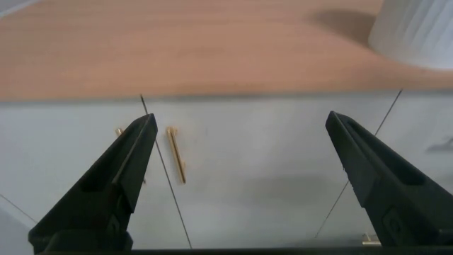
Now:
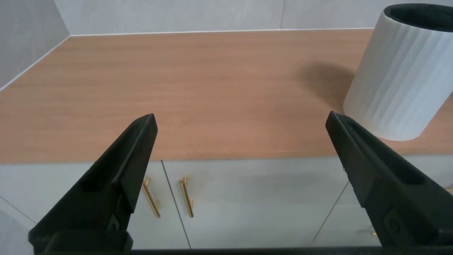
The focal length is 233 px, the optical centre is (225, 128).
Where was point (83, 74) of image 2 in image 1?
[61, 26]
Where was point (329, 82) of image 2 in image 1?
[348, 23]
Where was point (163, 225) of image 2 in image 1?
[155, 203]
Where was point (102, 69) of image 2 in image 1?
[84, 21]
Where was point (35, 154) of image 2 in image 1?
out of view
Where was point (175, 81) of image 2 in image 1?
[166, 28]
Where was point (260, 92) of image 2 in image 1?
[265, 33]
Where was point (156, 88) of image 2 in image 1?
[143, 33]
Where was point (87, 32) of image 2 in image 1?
out of view
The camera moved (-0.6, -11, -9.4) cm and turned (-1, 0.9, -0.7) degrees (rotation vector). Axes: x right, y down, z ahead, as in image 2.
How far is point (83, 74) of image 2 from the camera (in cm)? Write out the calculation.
In image 1: (61, 26)
Lens distortion: small
Without the rotation = (61, 26) rotated by (1, -0.9, 0.7) degrees = (55, 18)
Shift in y = 18 - 74 = -56 px
Pixels from centre = 18 - 128 = -110 px
Depth = (focal length * move down - pixels from centre * move ahead) / shift = (233 * (-11) - (-110) * (-9.4)) / (-56) = (-2563 - 1034) / (-56) = -3597 / (-56) = 64.2 cm
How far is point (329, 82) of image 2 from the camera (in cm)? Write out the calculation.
In image 1: (348, 23)
Lens distortion: small
Without the rotation = (348, 23) rotated by (1, -0.9, 0.7) degrees = (346, 20)
Shift in y = 20 - 82 = -62 px
Pixels from centre = 20 - 128 = -108 px
Depth = (focal length * move down - pixels from centre * move ahead) / shift = (233 * (-11) - (-108) * (-9.4)) / (-62) = (-2563 - 1015.2) / (-62) = -3578.2 / (-62) = 57.7 cm
